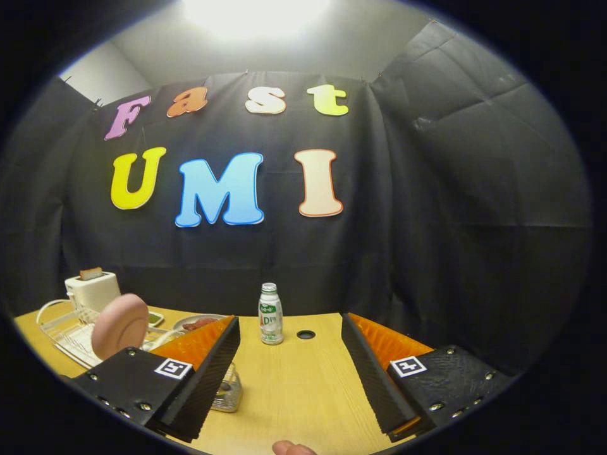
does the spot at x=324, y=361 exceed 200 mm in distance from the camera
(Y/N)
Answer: Y
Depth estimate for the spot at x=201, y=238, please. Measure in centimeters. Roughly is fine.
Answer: 67
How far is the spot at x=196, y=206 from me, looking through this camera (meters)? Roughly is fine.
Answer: 0.68
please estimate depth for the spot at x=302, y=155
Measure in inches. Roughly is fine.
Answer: 29
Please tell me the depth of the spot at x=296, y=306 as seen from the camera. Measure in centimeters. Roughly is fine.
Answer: 70
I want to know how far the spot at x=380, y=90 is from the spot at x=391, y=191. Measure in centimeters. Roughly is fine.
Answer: 62
